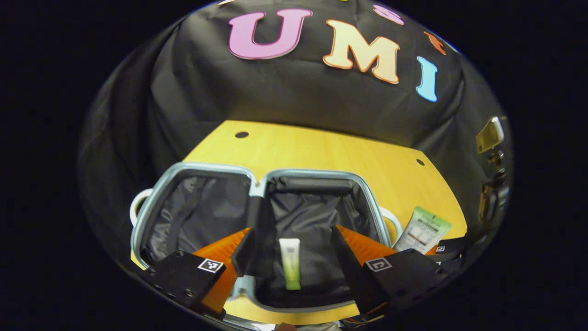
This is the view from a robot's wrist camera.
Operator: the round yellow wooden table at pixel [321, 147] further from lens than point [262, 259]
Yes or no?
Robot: Yes.
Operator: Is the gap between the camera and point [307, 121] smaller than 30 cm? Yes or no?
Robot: No.
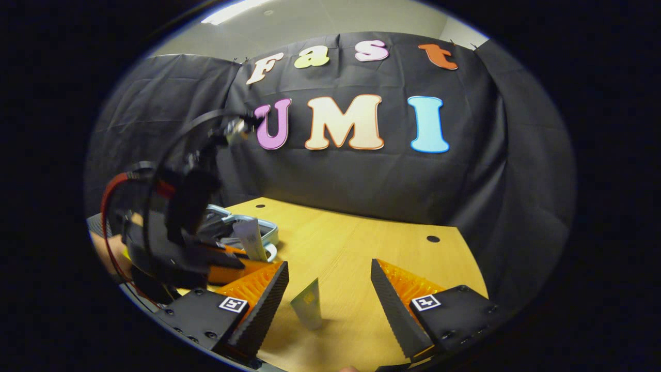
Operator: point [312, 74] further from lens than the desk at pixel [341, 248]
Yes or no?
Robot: Yes.
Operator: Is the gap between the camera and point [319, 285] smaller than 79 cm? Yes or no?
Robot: Yes.
